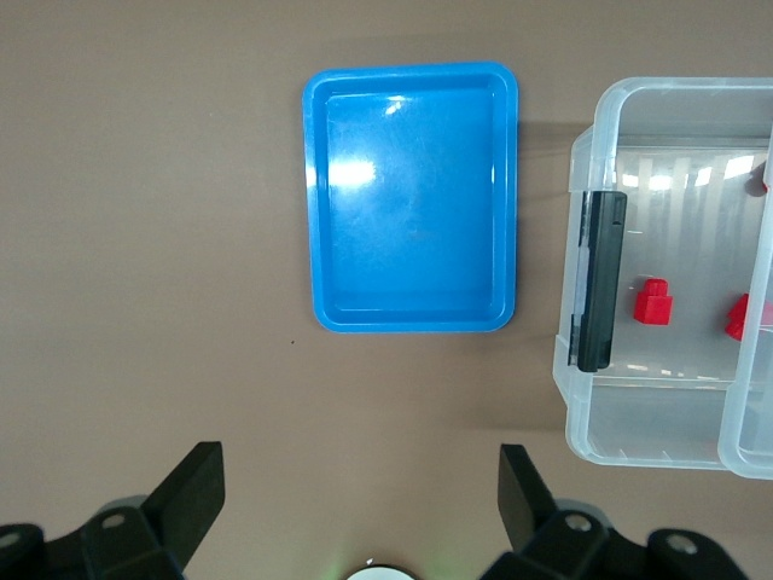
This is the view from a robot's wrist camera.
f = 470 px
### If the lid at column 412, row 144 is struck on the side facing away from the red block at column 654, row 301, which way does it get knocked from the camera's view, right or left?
Right.

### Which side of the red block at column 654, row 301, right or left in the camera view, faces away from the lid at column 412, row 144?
Right.

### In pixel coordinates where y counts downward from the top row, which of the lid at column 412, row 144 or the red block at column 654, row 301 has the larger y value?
The red block.

